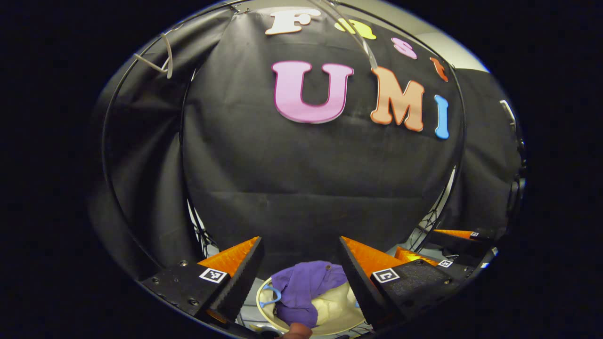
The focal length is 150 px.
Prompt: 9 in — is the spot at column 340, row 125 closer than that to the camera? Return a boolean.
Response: False

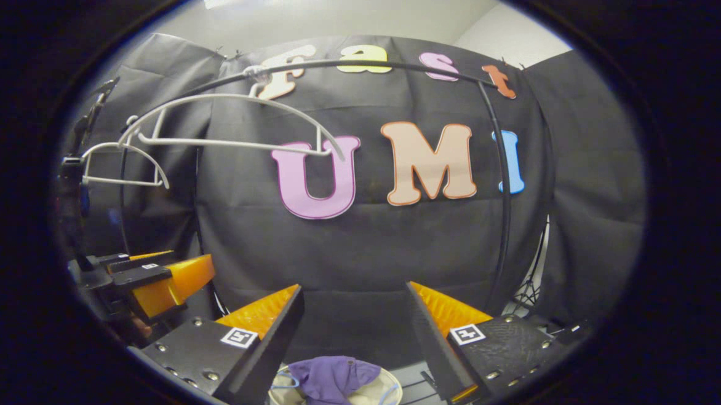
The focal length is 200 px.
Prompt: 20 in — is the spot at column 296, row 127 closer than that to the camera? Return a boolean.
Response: False

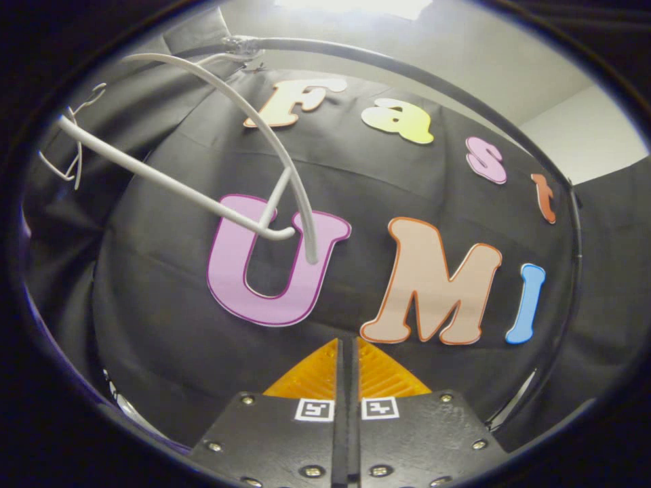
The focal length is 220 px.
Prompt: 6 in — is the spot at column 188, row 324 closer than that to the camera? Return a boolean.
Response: False

